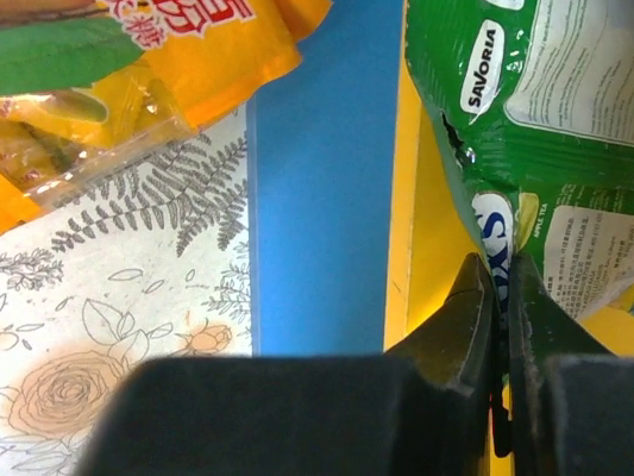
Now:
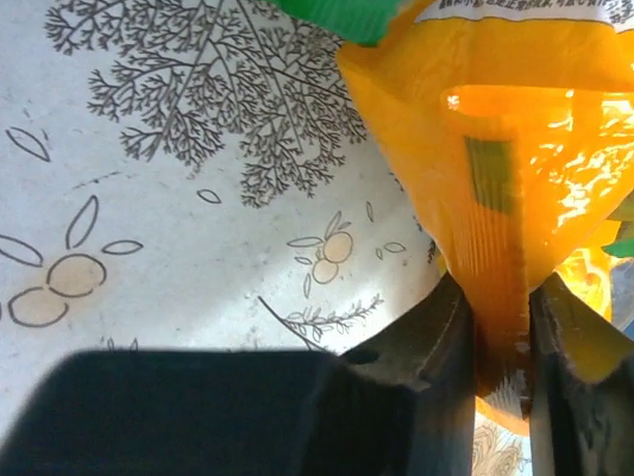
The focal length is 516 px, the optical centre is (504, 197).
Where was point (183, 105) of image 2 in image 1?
out of view
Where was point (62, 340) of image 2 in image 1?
out of view
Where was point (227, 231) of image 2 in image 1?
out of view
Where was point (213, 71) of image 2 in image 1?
out of view
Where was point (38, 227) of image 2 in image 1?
out of view
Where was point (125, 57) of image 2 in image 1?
out of view
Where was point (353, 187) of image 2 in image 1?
out of view
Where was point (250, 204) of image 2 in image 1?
out of view
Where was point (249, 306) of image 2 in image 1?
out of view
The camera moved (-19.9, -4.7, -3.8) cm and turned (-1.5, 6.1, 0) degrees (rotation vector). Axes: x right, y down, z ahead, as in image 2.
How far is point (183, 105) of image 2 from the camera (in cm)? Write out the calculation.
Same point in image 1: out of view, so can't triangulate
Depth by eye: about 10.8 cm
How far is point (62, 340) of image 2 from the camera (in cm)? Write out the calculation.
Same point in image 1: out of view, so can't triangulate
Depth by eye: about 10.3 cm
